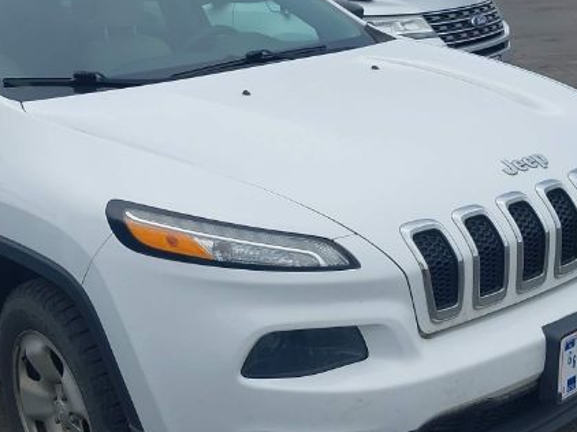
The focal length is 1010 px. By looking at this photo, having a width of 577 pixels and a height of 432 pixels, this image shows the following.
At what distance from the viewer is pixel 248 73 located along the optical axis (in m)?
3.52

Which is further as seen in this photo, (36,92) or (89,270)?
(36,92)

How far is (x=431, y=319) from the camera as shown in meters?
2.52

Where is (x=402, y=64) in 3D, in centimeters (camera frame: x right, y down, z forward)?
(42, -55, 373)

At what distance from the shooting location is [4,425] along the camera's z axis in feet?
12.7

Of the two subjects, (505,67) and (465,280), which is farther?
(505,67)

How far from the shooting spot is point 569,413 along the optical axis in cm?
283

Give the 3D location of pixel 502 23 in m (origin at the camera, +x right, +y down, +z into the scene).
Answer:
(1.97, -1.77, 9.41)

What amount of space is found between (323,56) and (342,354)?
166 centimetres

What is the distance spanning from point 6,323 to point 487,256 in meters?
1.44

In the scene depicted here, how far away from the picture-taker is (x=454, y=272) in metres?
2.55

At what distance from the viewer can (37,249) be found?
2.78 m

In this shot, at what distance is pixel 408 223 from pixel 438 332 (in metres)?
0.28

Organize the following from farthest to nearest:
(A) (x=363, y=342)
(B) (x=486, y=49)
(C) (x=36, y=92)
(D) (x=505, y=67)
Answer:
(B) (x=486, y=49) → (D) (x=505, y=67) → (C) (x=36, y=92) → (A) (x=363, y=342)

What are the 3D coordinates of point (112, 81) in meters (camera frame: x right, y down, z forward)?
(-0.59, -0.45, 3.37)

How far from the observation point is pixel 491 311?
265cm

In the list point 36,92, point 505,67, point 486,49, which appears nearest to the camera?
point 36,92

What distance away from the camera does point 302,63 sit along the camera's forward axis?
145 inches

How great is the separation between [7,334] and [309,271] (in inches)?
44.4

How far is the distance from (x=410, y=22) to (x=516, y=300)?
5984mm

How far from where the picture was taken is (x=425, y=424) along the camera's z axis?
2.47m

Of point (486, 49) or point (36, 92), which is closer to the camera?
point (36, 92)

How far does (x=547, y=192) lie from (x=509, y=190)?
0.15 metres
